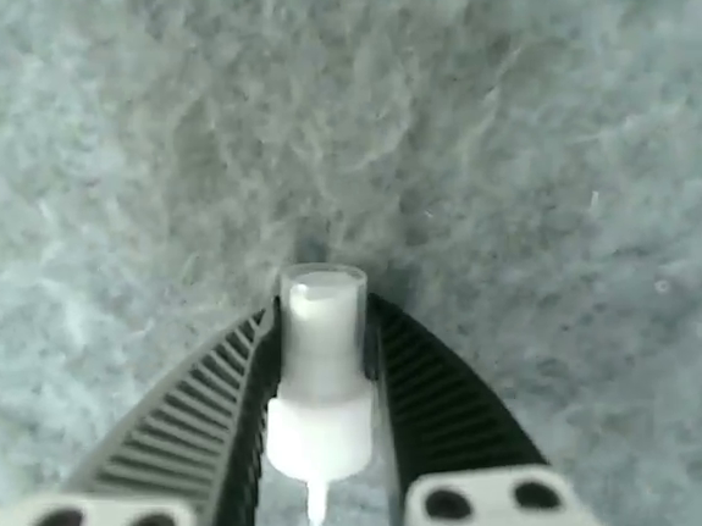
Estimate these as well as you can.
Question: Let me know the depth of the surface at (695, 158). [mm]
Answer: 114 mm.

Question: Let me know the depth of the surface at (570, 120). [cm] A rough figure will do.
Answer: 11 cm.

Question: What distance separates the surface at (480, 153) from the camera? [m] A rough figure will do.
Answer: 0.12 m.

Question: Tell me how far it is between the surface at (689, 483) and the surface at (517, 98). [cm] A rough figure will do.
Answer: 11 cm.

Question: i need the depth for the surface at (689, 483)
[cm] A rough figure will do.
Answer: 14 cm.

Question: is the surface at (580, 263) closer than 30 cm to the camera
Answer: Yes.

